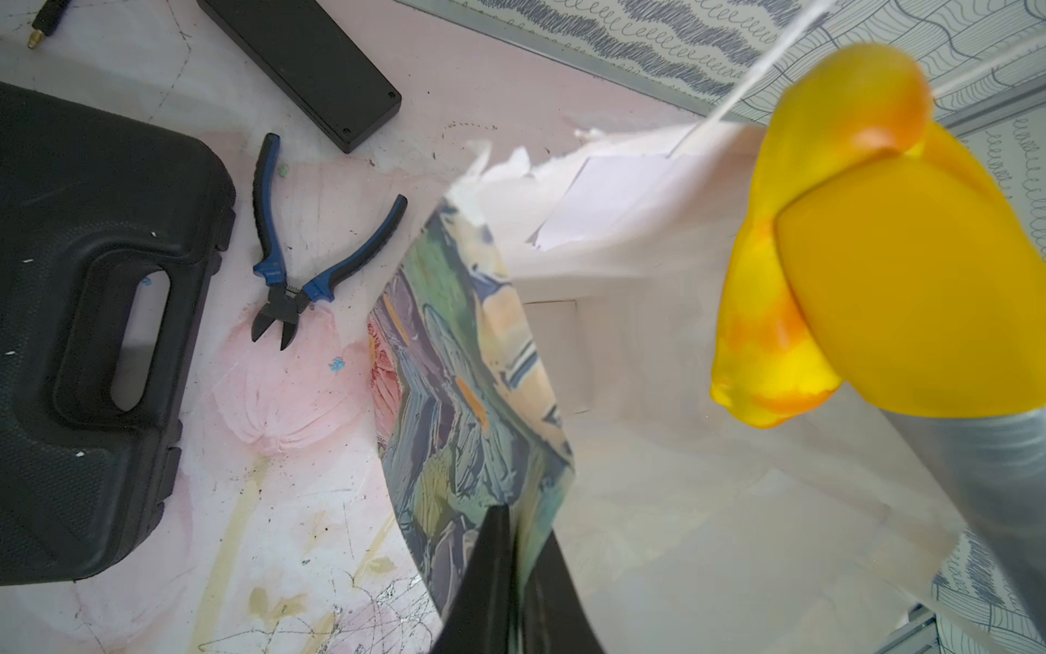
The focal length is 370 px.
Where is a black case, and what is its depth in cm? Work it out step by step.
Position in the image: (117, 194)
Edge pixels: (117, 116), (117, 561)
Apparent size = 561 - 116 = 445 px
Physical size ~ 22.5 cm
Depth = focal length * physical size / apparent size = 370 * 22.5 / 445 = 18.7 cm
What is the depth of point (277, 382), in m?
0.273
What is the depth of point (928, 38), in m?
0.438
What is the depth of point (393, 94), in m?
0.315
